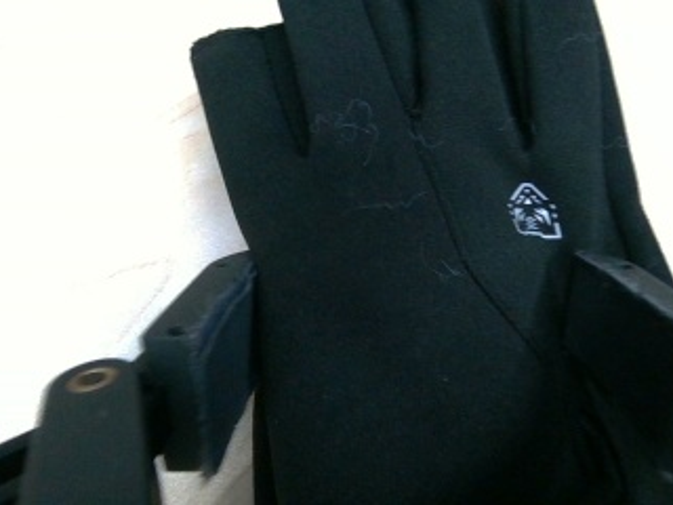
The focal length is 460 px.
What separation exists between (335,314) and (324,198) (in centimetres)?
2.4

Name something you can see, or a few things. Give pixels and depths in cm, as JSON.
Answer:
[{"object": "glove", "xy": [404, 211], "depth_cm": 9.4}]

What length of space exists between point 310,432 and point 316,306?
0.023 m

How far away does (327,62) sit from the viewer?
0.334 feet

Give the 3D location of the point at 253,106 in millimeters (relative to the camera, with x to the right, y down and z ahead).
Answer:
(-18, -32, 103)

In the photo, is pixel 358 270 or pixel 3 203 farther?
pixel 3 203

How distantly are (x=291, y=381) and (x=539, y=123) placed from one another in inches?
3.07

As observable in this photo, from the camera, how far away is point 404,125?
0.323ft

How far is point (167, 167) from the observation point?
0.406 feet

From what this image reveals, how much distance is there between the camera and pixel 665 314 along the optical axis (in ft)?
0.219

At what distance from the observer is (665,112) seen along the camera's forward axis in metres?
0.129

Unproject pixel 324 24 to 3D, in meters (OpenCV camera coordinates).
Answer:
(-0.003, -0.053, 0.105)

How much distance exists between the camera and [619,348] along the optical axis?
76 millimetres

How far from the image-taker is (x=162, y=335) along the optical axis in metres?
0.068

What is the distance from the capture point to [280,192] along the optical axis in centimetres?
9.7

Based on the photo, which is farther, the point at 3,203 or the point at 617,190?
the point at 3,203
